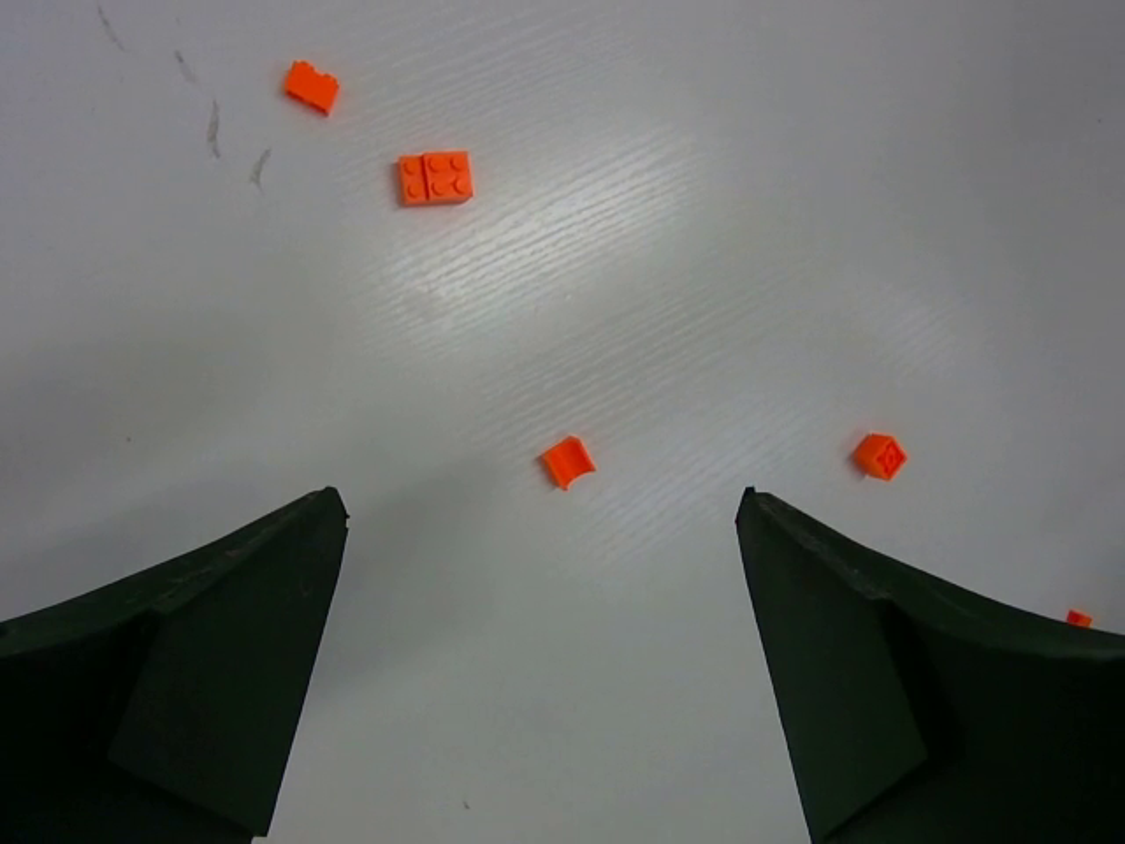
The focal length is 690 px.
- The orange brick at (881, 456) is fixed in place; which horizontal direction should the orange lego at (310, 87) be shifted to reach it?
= right
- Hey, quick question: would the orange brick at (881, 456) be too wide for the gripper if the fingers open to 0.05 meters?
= No.
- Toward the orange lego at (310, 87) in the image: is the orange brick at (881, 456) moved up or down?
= up
